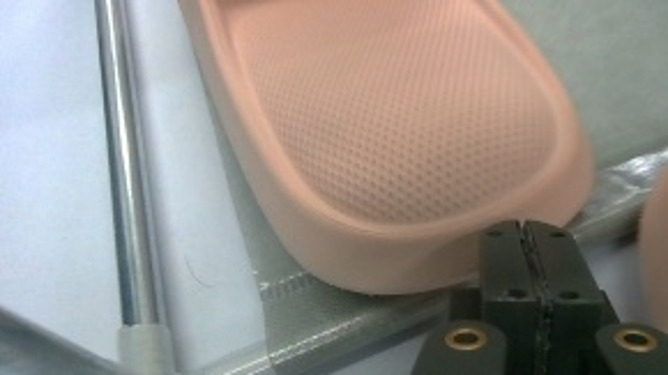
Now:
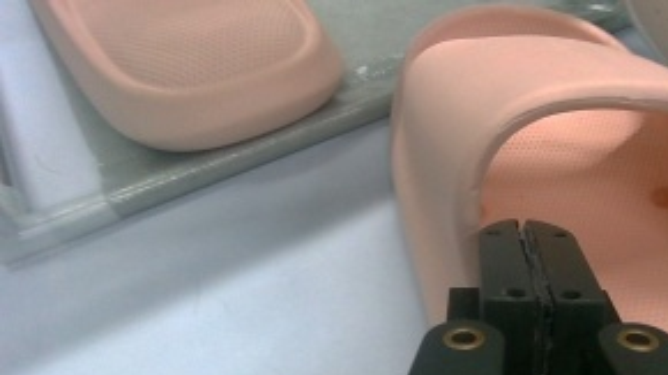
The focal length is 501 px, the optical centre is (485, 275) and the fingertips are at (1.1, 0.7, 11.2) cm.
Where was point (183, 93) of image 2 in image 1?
[390, 231]
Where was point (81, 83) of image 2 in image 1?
[250, 180]
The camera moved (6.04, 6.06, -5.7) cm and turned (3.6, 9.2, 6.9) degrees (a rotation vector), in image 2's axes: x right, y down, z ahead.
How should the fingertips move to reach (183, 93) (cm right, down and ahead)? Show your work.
Same point in image 1: (390, 231)
Lens distortion: small
With the camera's turn undone = (390, 231) rotated by (-3.6, -9.2, -6.9) degrees = (301, 279)
Disparity in y = 279 - 93 = 186 px
Pixels from centre = 279 - 275 = 4 px
Depth = (focal length · move down - pixels from centre · move ahead) / disparity = (501 · 6.06 - 4 · (-5.7)) / 186 = (3036.06 - (-22.8)) / 186 = 3058.86 / 186 = 16.4 cm
Right of the camera ≈ -10.0 cm
Down from the camera ≈ -6.1 cm
Offset = (right, down, depth) - fingertips = (-10.0, -6.1, 16.4) - (1.1, 0.7, 11.2) = (-11.1, -6.8, 5.2) cm
Would closing now pinch that exact spot? no
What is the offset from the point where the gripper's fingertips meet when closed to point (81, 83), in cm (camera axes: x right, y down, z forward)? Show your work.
Same point in image 1: (250, 180)
Lens distortion: small
With the camera's turn undone = (250, 180) rotated by (-3.6, -9.2, -6.9) degrees = (137, 241)
Disparity in y = 241 - 83 = 158 px
Pixels from centre = 241 - 275 = -34 px
Depth = (focal length · move down - pixels from centre · move ahead) / disparity = (501 · 6.06 - (-34) · (-5.7)) / 158 = (3036.06 - 193.8) / 158 = 2842.26 / 158 = 18.0 cm
Right of the camera ≈ -14.7 cm
Down from the camera ≈ -7.0 cm
Offset = (right, down, depth) - fingertips = (-14.7, -7.0, 18.0) - (1.1, 0.7, 11.2) = (-15.8, -7.7, 6.8) cm
Would closing now pinch that exact spot? no
